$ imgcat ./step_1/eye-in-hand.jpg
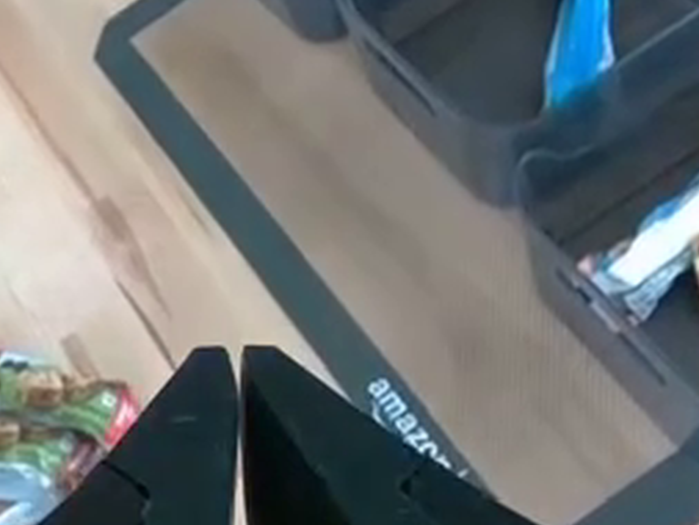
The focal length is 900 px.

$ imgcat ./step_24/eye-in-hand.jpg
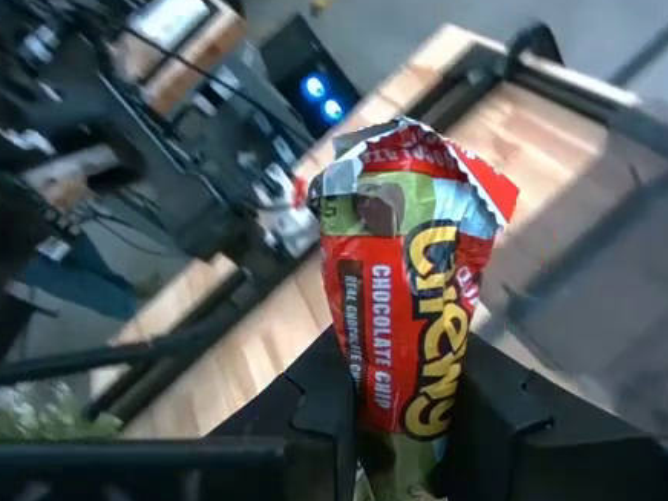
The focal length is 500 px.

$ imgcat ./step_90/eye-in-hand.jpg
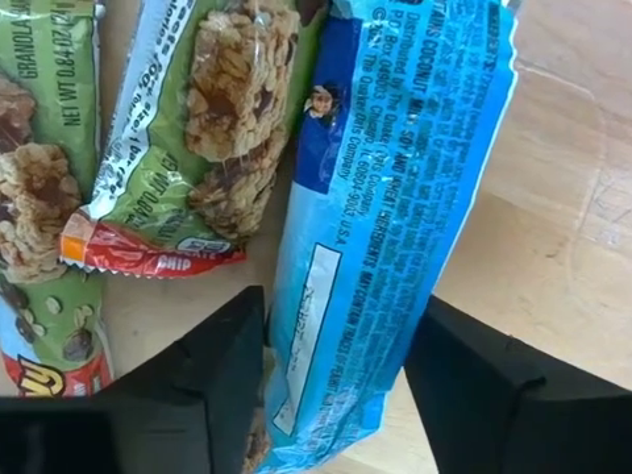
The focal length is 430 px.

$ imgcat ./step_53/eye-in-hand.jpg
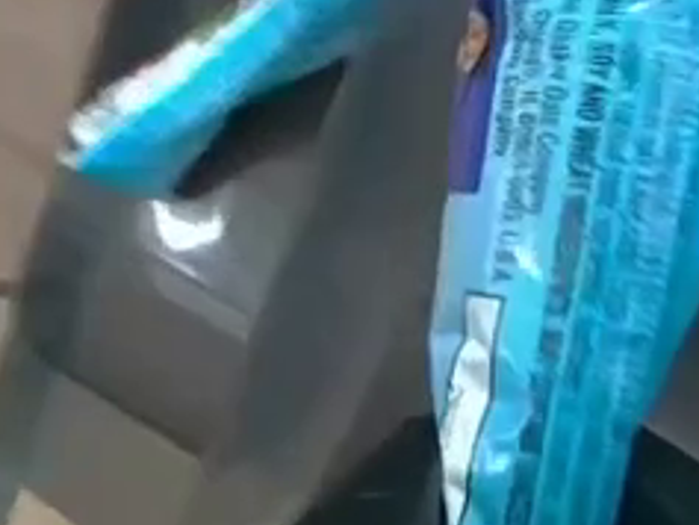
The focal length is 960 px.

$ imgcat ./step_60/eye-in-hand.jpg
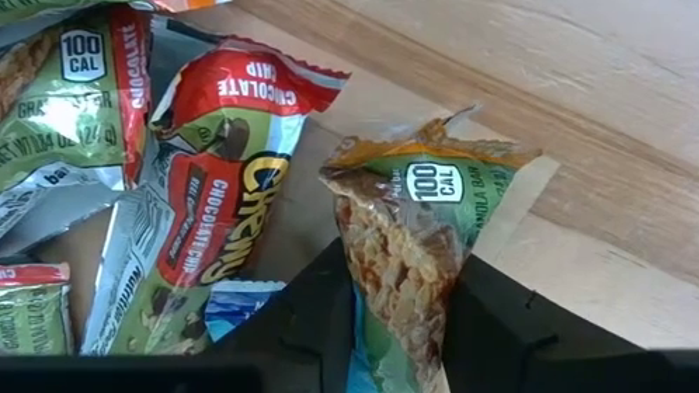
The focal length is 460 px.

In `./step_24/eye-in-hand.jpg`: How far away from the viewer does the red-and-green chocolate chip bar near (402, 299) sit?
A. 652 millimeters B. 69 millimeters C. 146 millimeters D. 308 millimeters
B
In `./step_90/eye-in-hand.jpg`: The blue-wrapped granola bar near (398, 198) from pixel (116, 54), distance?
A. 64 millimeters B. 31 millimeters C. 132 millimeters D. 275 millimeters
A
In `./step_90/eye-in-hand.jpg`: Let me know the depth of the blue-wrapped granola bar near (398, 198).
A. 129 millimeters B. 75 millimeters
B
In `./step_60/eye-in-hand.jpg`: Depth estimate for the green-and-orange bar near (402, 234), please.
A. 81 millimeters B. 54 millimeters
A
